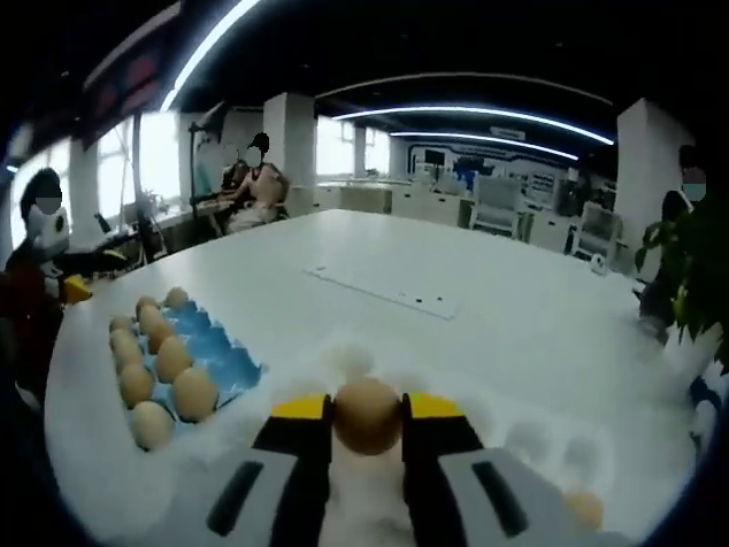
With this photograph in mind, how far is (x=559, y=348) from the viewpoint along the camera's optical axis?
0.23 metres

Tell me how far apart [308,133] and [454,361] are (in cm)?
468.1

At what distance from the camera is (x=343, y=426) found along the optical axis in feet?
0.31

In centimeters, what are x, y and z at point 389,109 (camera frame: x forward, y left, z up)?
(432.6, -51.6, 354.1)

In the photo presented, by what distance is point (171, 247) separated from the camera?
1.72m

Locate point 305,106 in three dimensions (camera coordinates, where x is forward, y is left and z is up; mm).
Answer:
(3555, 1086, 3069)

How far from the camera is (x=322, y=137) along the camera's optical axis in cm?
485.1

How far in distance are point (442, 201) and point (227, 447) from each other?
8.257ft

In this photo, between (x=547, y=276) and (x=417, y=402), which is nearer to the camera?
(x=417, y=402)

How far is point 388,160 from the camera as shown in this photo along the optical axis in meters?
6.36

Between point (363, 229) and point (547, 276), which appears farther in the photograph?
point (363, 229)

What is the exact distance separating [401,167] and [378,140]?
3.404 feet

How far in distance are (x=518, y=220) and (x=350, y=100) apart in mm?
4238

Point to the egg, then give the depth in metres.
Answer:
(366, 416), 0.094 metres

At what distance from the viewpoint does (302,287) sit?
38.5 cm

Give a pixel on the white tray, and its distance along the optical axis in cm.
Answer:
(537, 440), 10.5 cm

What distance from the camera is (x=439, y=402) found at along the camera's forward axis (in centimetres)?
9.2

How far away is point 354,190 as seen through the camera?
3143mm

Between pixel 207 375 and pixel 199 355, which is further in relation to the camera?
pixel 199 355
